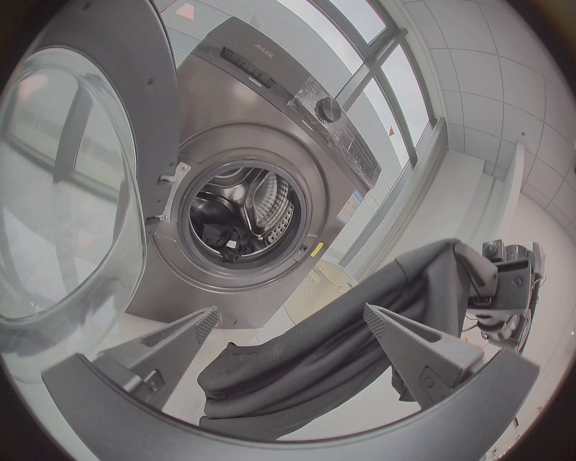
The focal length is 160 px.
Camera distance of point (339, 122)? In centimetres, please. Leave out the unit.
31.8
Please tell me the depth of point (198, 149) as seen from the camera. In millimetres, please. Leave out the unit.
249
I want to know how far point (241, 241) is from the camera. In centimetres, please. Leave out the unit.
51.3
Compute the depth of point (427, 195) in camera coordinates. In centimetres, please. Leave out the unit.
195.3
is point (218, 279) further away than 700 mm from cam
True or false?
false
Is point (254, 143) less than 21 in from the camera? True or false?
true
